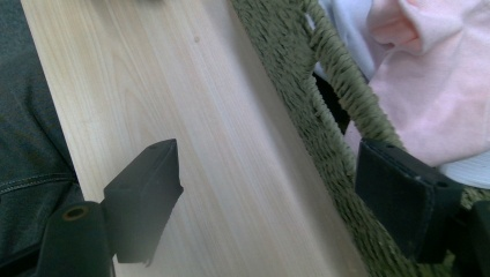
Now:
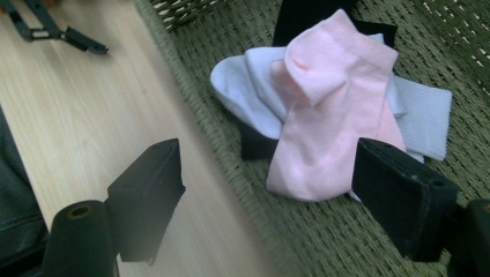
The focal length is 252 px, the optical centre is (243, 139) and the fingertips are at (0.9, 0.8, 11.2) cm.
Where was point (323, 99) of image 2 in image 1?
[433, 48]
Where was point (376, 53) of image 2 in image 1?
out of view
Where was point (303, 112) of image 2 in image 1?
[397, 66]
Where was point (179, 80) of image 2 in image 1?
out of view
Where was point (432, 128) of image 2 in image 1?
out of view
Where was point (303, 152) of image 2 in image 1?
[393, 114]
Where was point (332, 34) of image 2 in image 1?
out of view
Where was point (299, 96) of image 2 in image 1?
[406, 40]
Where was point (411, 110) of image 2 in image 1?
out of view
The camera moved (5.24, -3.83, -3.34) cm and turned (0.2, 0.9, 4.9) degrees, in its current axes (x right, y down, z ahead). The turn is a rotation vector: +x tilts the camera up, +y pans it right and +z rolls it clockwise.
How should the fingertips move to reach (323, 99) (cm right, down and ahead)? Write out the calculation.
In image 1: (433, 48)
Lens distortion: small
Corrected for the turn = (433, 48) rotated by (-0.2, -0.9, -4.9) degrees = (418, 34)
Parallax in x = 418 - 323 = 95 px
Pixels from centre = 418 - 243 = 175 px
Depth = (focal length * move right - pixels from centre * move ahead) / parallax = (252 * 5.24 - 175 * (-3.34)) / 95 = (1320.48 - (-584.5)) / 95 = 1904.98 / 95 = 20.1 cm
Right of the camera = (x - centre x) * depth / focal length = (323 - 243) * 20.1 / 252 = 6.4 cm
Down from the camera = (y - centre y) * depth / focal length = (99 - 139) * 20.1 / 252 = -3.2 cm
From the fingertips = (right, down, depth) - fingertips = (6.4, -3.2, 20.1) - (0.9, 0.8, 11.2) = (5.5, -4.0, 8.9) cm
Would the fingertips close on that exact spot? no
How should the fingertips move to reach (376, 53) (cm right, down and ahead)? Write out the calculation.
In image 1: out of view, so can't triangulate
Depth by eye ≈ 20.3 cm
Right of the camera = (x - centre x) * depth / focal length = (376 - 243) * 20.3 / 252 = 10.7 cm
Down from the camera = (y - centre y) * depth / focal length = (53 - 139) * 20.3 / 252 = -6.9 cm
From the fingertips = (right, down, depth) - fingertips = (10.7, -6.9, 20.3) - (0.9, 0.8, 11.2) = (9.8, -7.7, 9.1) cm
Would the fingertips close on that exact spot? no
